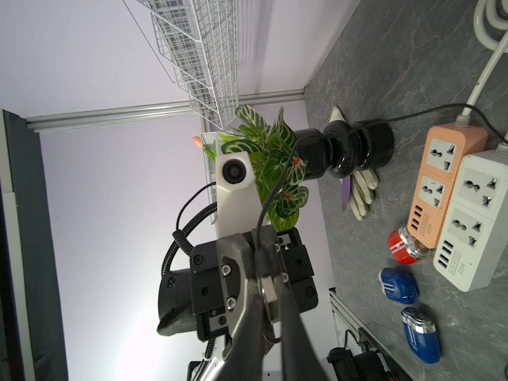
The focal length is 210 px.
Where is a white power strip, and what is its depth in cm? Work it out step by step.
Position in the image: (494, 180)
Edge pixels: (451, 282), (503, 156)
Size in pixels = sqrt((503 - 451)**2 + (282 - 156)**2) = 136 px
Real size ~ 15.6 cm
Depth = focal length * real size / size in pixels = 210 * 15.6 / 136 = 24.1 cm
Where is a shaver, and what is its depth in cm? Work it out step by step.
Position in the image: (419, 327)
Edge pixels: (406, 338), (436, 331)
Size in pixels = sqrt((436 - 406)**2 + (338 - 331)**2) = 31 px
Real size ~ 5.0 cm
Depth = focal length * real size / size in pixels = 210 * 5.0 / 31 = 33.9 cm
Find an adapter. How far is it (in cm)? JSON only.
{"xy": [451, 142], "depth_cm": 25.3}
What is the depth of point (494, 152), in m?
0.226
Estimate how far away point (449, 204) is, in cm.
26.6
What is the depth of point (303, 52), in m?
0.605
